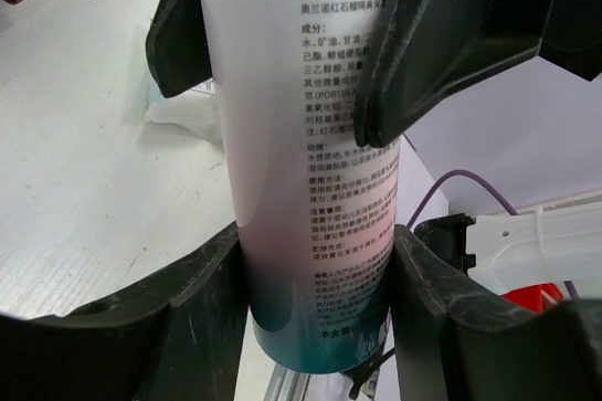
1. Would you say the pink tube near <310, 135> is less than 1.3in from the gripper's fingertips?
no
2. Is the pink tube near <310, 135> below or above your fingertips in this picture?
above
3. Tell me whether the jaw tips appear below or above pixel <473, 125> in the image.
below
